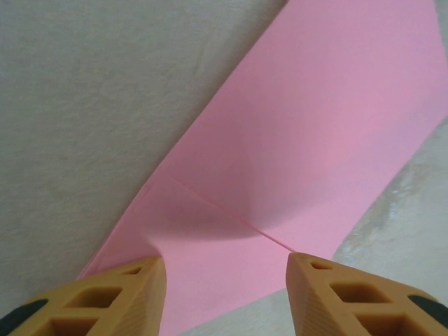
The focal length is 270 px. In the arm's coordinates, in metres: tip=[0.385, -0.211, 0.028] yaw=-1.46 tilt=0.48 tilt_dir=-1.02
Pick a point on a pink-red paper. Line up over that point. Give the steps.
Pink-red paper: pixel (334, 97)
Where the gripper would land: (213, 252)
Error right in the picture ≈ 0.050 m
Error up in the picture ≈ 0.056 m
Picture right, in the arm's axes = (cos(yaw), sin(yaw)) = (cos(-1.46), sin(-1.46)) = (0.111, -0.994)
Picture up, in the arm's axes = (-sin(yaw), cos(yaw)) = (0.994, 0.111)
Move = error right * picture right + error up * picture up = 0.050 * (0.111, -0.994) + 0.056 * (0.994, 0.111) = (0.061, -0.043) m
Goal = tip + move = (0.385, -0.211) + (0.061, -0.043) = (0.446, -0.254) m
Length of the move = sqrt(0.061^2 + (-0.043)^2) = 0.075 m
Lined up already (within 0.02 m)? 0.075 >= 0.02, so no
